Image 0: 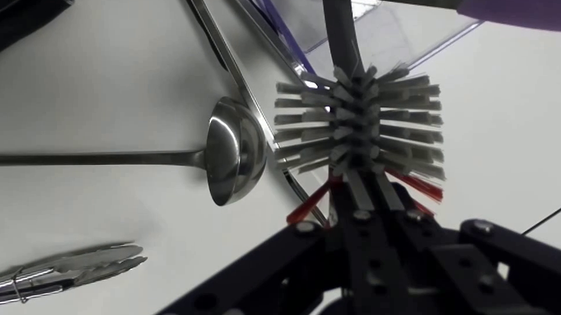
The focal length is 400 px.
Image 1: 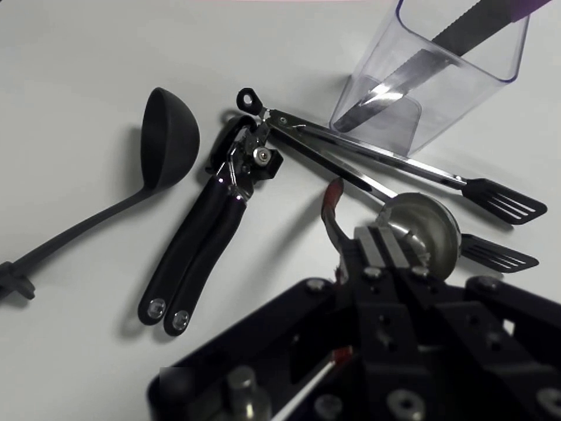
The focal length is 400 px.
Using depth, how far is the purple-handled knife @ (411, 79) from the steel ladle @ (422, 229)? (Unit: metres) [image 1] 0.139 metres
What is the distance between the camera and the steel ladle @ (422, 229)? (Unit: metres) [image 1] 0.377 metres
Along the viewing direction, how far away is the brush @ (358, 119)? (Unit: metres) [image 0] 0.179 metres
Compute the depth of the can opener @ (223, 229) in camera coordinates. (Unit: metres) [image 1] 0.355 metres
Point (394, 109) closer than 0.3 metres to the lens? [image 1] nope
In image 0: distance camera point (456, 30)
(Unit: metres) 0.358 metres
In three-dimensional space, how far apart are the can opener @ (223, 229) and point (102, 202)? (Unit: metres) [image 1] 0.110 metres
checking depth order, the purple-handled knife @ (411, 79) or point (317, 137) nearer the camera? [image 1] the purple-handled knife @ (411, 79)
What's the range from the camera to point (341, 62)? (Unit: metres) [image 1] 0.472 metres
